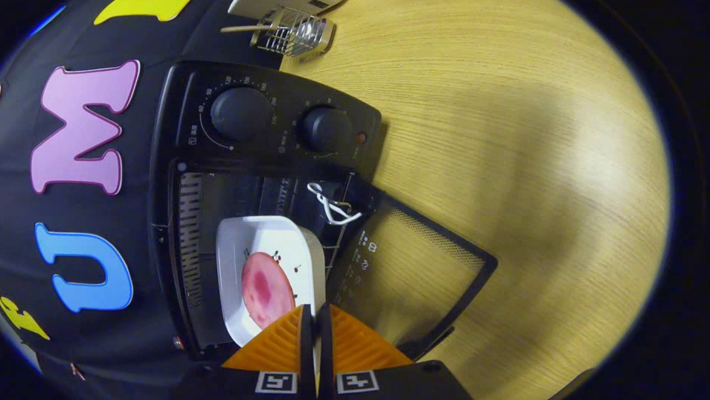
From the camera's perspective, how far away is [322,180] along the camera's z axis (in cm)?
20.7

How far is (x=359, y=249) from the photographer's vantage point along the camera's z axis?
0.253 meters

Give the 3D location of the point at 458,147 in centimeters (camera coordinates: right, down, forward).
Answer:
(8.6, -5.0, 18.5)

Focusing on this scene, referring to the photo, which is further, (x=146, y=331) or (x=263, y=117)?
(x=146, y=331)

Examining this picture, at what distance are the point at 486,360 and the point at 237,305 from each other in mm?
265

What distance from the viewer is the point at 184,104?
0.104m

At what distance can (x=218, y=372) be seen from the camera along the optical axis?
53mm

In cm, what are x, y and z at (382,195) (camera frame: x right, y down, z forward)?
(2.2, -0.4, 19.3)

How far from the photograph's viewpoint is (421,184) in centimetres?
20.9

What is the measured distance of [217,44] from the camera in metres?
0.412

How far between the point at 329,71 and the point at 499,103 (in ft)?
0.778

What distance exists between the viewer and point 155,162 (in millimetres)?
107

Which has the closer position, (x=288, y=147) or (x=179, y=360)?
(x=288, y=147)

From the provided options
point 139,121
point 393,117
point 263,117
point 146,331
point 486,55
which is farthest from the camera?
point 146,331

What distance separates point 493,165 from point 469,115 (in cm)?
5.1

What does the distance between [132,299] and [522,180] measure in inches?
35.19

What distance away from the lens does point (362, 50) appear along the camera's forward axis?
0.822ft
